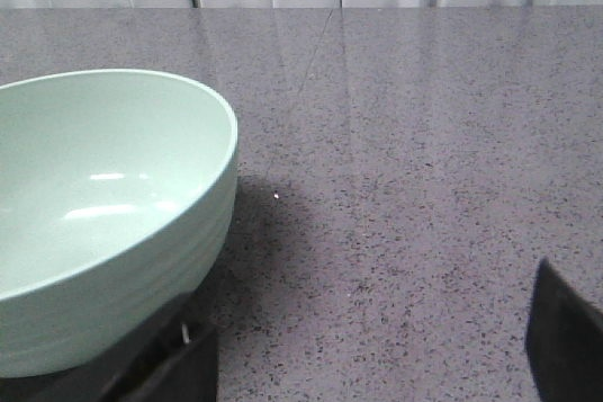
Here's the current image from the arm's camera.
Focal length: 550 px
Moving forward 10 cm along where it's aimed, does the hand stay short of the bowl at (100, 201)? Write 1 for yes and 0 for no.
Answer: 1
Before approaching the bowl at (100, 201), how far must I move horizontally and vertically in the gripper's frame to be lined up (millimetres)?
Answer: left by 173 and down by 73
